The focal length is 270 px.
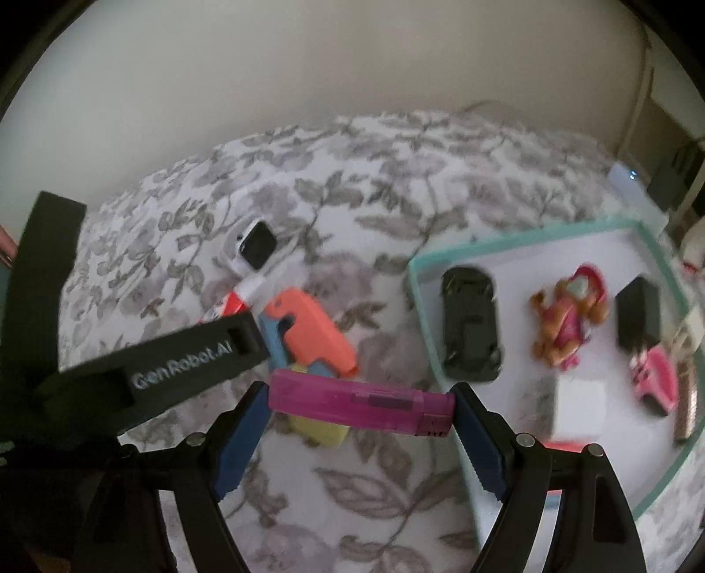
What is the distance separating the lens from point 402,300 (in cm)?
18.6

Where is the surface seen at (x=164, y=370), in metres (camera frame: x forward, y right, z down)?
(0.069, -0.062, 0.019)

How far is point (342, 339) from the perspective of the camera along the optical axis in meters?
0.168

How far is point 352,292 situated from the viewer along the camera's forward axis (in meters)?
0.193

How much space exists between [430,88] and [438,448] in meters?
0.457

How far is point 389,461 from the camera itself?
0.142 m

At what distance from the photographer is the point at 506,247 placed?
0.554ft

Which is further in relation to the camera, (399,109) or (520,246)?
(399,109)

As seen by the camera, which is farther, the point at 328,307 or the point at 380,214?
the point at 380,214

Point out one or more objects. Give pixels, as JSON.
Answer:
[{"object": "teal tray", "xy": [651, 233]}]

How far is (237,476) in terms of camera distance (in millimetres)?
70

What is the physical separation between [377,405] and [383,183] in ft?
0.695

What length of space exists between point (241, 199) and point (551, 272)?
312 mm

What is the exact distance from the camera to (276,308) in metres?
0.174

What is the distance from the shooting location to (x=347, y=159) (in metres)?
0.268

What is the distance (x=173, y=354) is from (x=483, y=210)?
24.4 centimetres

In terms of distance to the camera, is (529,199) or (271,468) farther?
(529,199)

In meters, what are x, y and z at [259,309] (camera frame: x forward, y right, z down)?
(0.198, -0.074, -0.001)
